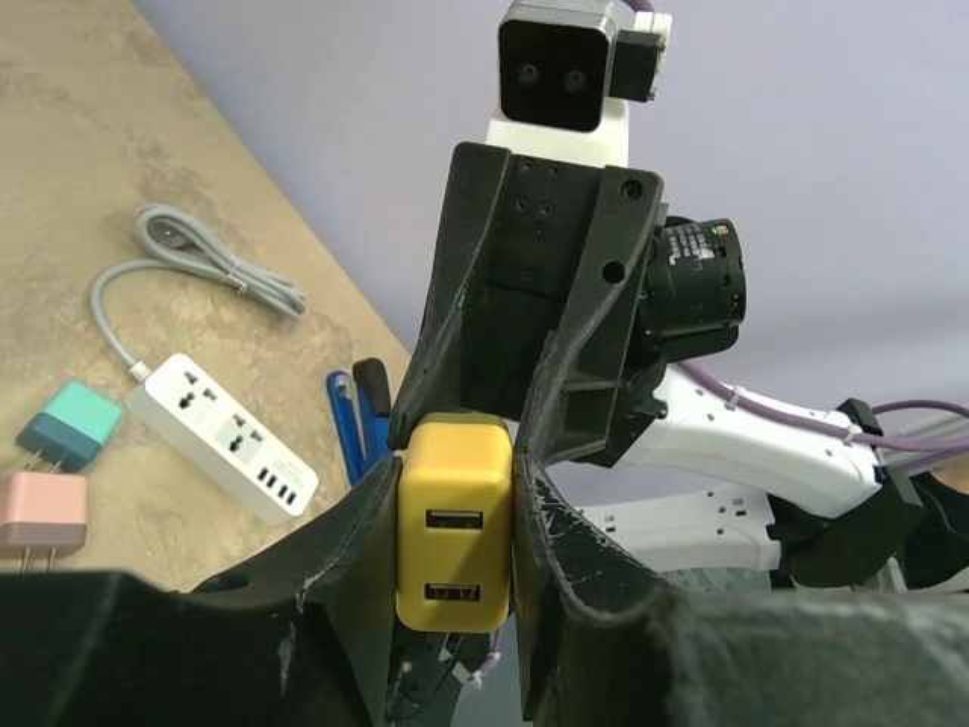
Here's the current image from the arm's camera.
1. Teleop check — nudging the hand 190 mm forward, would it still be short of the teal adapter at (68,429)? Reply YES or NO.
NO
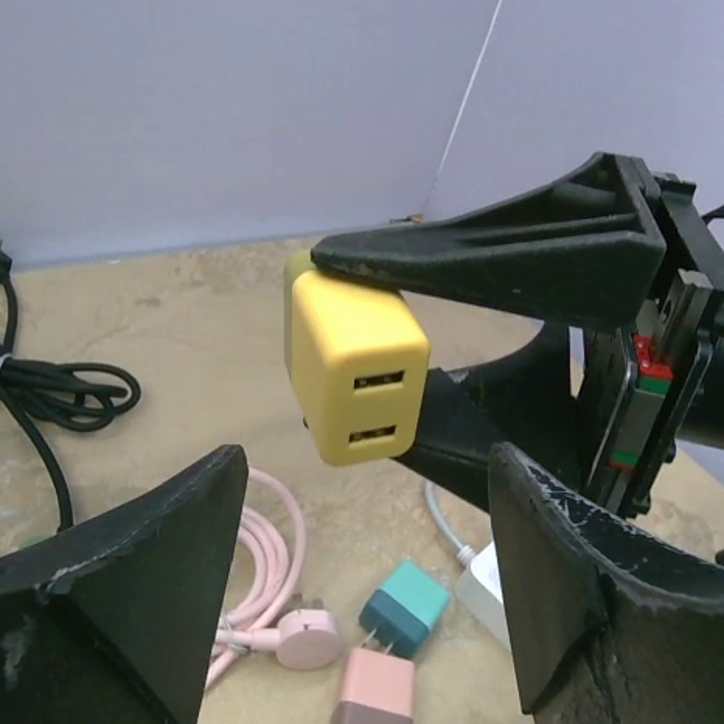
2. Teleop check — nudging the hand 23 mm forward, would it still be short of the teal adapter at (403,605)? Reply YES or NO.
YES
